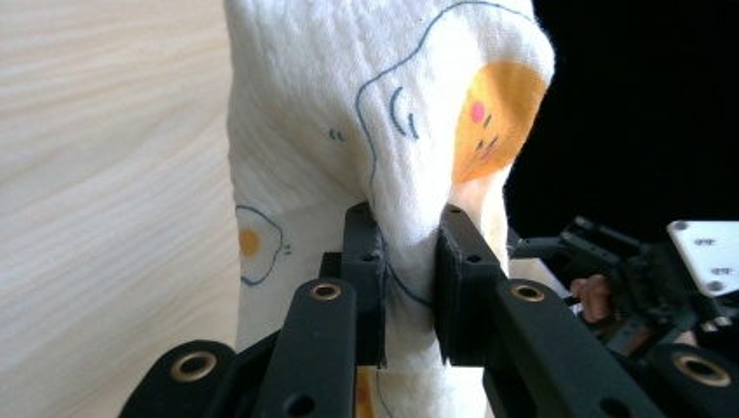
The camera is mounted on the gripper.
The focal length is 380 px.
1. Tell me if the spot at (412, 354) is nearer to the camera than 64 mm.
Nope.
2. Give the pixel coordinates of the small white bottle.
Small white bottle not visible.
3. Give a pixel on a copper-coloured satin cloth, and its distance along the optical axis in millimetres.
Copper-coloured satin cloth not found.
4. Please report the distance between the lens and the spot at (257, 366). In millimetres, please.
63 mm.
